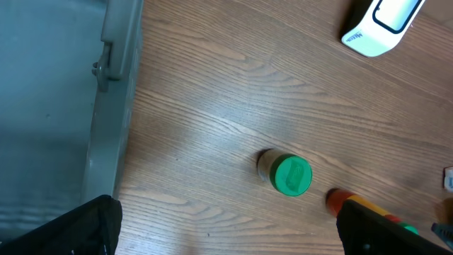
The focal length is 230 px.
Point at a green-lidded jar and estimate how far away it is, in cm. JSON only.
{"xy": [284, 168], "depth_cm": 36.0}
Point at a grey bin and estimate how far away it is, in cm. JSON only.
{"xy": [66, 105], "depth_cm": 35.9}
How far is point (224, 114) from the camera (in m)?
0.422
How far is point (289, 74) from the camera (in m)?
0.446
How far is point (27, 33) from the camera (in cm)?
34.4
